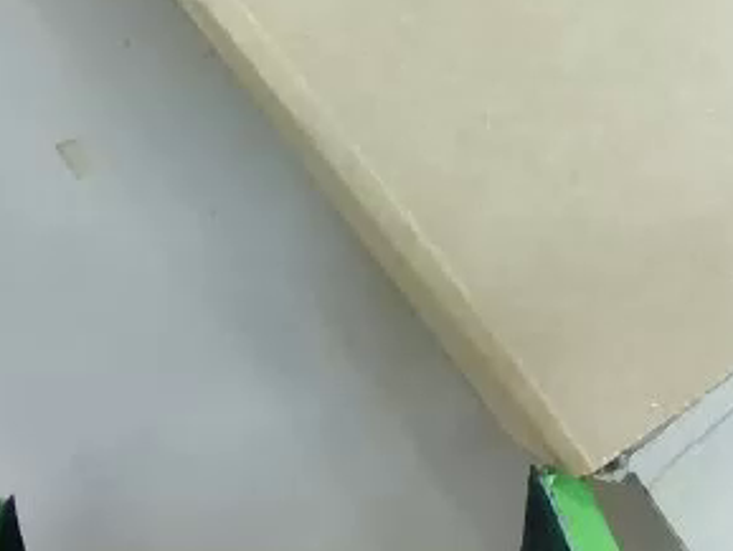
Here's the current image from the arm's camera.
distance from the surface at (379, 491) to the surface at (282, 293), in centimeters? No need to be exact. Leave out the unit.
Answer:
6
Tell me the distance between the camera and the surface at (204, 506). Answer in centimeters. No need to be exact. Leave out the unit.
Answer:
24
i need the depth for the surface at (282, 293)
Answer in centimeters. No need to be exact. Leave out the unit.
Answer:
24
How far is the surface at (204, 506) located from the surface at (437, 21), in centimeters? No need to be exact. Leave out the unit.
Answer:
15
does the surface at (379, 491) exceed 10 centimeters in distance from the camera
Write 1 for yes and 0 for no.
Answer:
1
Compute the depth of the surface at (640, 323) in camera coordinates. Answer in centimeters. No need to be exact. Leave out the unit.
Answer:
13
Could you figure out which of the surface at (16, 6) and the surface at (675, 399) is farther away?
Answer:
surface at (16, 6)
